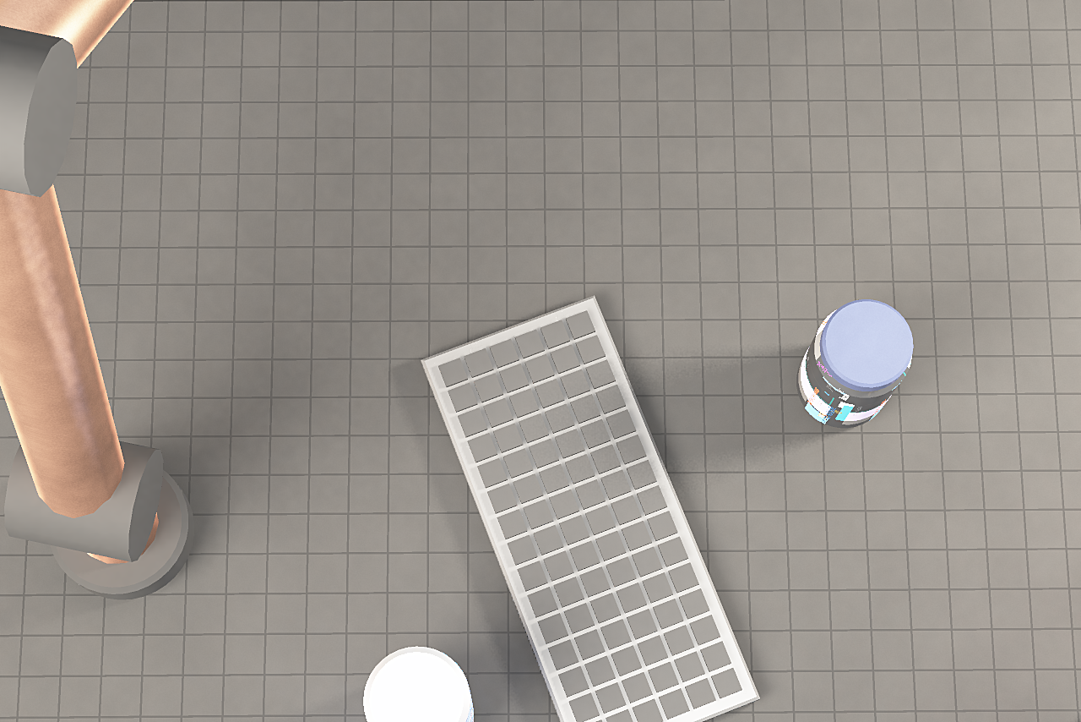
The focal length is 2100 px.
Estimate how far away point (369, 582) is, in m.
1.431
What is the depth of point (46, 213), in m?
0.999
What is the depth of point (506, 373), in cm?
145.2
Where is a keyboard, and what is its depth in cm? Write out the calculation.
Position in the image: (588, 524)
Edges: (499, 565), (676, 496)
Span in the image = √((676 − 499)² + (565 − 496)²) = 190 px
Actual span ≈ 13.0 cm
Depth = focal length × actual span ÷ span in the image = 2100 × 13.0 ÷ 190 = 143.7 cm
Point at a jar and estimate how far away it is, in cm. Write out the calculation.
Position in the image: (855, 363)
Edges: (813, 339), (896, 387)
Span in the image = √((896 − 813)² + (387 − 339)²) = 96 px
Actual span ≈ 6.2 cm
Depth = focal length × actual span ÷ span in the image = 2100 × 6.2 ÷ 96 = 135.6 cm
